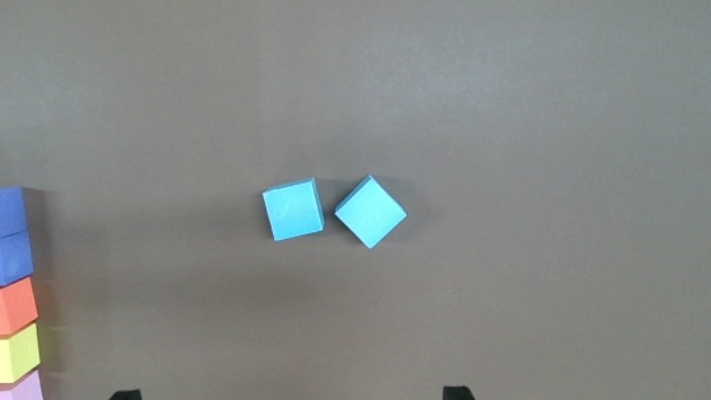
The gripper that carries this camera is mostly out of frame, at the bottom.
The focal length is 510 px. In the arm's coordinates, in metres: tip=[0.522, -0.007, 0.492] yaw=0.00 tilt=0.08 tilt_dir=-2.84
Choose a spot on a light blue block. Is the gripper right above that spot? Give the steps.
Light blue block: pixel (369, 210)
Spot straight below the gripper: (344, 209)
Gap right in the image: about 0.029 m
Gap up in the image: about -0.002 m
Image right, in the arm's axes = (cos(yaw), sin(yaw)) = (cos(0.00), sin(0.00)) = (1.000, 0.000)
Image up, in the arm's axes = (-sin(yaw), cos(yaw)) = (0.000, 1.000)
Move = gap right * image right + gap up * image up = 0.029 * (1.000, 0.000) + (-0.002) * (0.000, 1.000) = (0.029, -0.002) m
Target = tip + move = (0.522, -0.007) + (0.029, -0.002) = (0.551, -0.009) m
Distance to move = sqrt(0.029^2 + (-0.002)^2) = 0.029 m
Lined up (within 0.02 m)? 0.029 >= 0.02, so no
